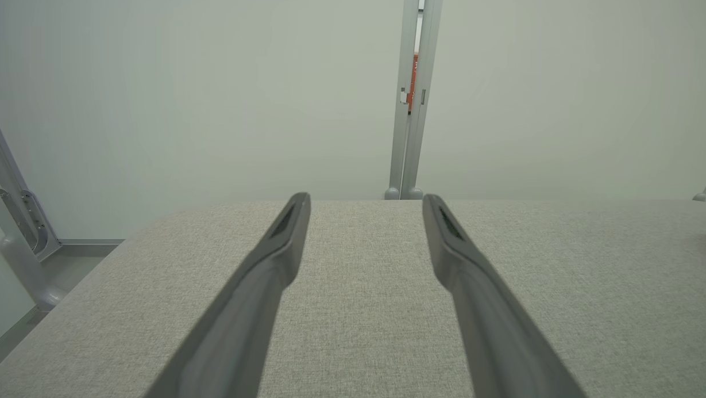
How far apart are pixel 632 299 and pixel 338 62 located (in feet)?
2.05

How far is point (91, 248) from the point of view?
2.682ft

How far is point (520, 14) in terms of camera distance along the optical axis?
0.58m

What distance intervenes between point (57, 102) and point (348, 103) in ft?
2.27

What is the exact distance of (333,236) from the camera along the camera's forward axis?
35.9 centimetres

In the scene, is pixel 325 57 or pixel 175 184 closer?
pixel 325 57

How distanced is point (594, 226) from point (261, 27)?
0.71 metres

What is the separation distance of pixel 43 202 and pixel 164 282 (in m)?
0.81

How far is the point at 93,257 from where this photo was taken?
32.68 inches

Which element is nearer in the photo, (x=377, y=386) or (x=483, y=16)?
(x=377, y=386)

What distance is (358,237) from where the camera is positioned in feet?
1.17

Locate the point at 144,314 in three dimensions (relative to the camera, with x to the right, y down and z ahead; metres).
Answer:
(-0.194, 0.107, 0.260)

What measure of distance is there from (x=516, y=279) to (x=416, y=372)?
0.16 meters

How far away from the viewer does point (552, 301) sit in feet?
0.89

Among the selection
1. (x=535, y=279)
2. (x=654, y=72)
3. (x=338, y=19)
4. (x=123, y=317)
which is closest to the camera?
(x=123, y=317)

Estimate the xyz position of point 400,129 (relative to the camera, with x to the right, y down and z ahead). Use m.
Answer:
(0.119, -0.177, 0.696)

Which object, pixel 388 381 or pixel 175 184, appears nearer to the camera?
pixel 388 381

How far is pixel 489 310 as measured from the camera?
0.06 meters

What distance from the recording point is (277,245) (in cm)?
7.8

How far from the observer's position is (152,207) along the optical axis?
0.77m

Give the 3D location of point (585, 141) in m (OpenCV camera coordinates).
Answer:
(0.624, -0.154, 0.722)

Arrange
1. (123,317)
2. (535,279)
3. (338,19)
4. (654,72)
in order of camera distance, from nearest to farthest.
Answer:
(123,317), (535,279), (338,19), (654,72)

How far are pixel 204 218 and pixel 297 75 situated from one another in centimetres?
38.9
